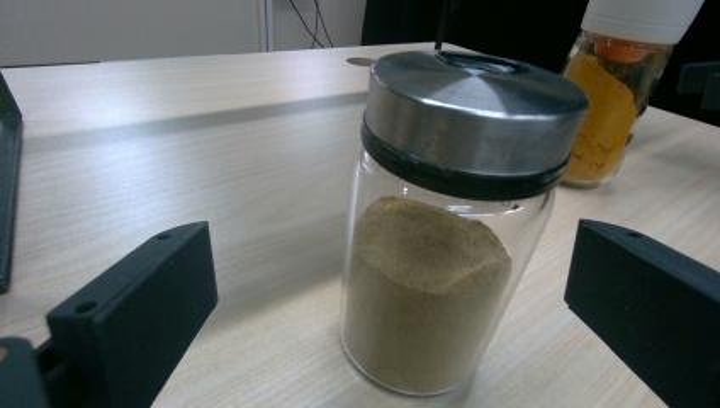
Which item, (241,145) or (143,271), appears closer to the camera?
(143,271)

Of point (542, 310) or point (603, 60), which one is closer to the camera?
point (542, 310)

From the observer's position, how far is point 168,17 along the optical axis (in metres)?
1.420

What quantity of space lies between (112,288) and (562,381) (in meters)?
0.222

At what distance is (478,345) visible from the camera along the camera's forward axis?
170 mm

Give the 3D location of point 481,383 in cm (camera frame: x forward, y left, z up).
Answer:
(19.5, -6.4, -9.5)

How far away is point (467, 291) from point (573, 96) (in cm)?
7.8

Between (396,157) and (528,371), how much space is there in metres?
0.157

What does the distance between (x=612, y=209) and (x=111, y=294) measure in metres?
0.408

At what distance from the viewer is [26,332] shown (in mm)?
190

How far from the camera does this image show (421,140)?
116 millimetres

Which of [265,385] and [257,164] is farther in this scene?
[257,164]

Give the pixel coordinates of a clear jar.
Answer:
[438, 247]

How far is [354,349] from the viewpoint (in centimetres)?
18.7

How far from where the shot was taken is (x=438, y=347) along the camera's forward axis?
16.0 centimetres

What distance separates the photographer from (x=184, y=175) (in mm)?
319

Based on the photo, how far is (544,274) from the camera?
0.881ft

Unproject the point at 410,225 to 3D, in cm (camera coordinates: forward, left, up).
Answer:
(13.2, -1.8, -0.7)
